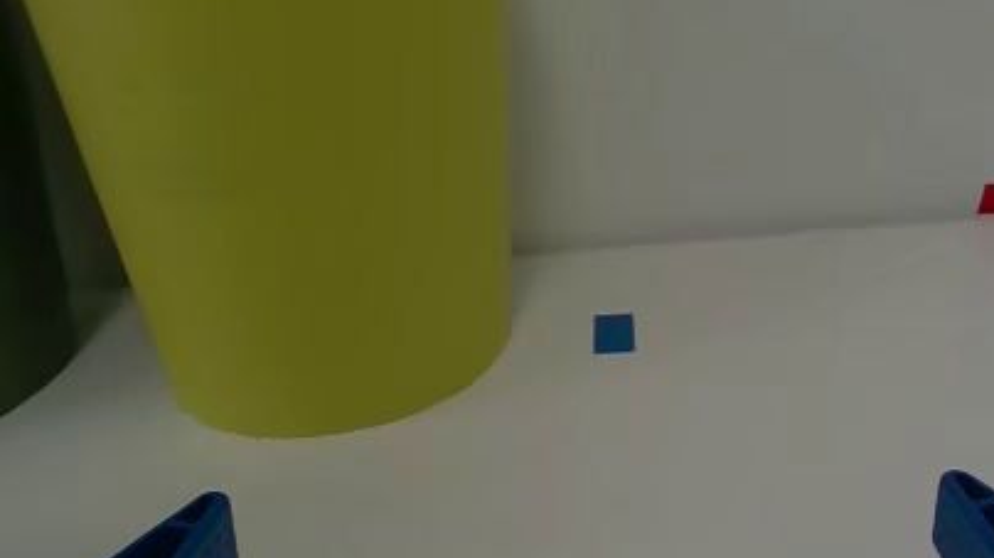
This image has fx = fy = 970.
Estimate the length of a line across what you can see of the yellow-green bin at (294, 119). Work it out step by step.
Real size ≈ 16.5 cm
Edge pixels: (82, 147), (507, 122)
Size in the image = √((507 - 82)² + (147 - 122)²) = 426 px
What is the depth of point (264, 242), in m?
0.36
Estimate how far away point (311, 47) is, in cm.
33.0
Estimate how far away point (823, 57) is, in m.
0.52
